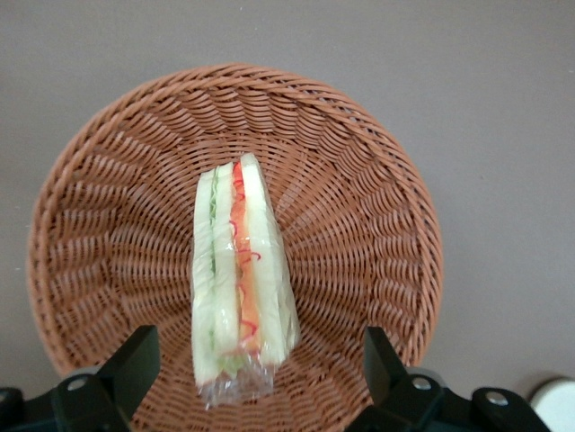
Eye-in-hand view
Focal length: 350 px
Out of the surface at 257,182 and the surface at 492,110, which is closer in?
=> The surface at 257,182.
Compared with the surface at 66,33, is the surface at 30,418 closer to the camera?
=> Yes.
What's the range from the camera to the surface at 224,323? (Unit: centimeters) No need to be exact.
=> 18 centimeters.
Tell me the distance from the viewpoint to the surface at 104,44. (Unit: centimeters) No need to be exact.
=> 27 centimeters.
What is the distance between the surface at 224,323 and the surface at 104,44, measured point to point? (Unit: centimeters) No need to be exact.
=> 24 centimeters.
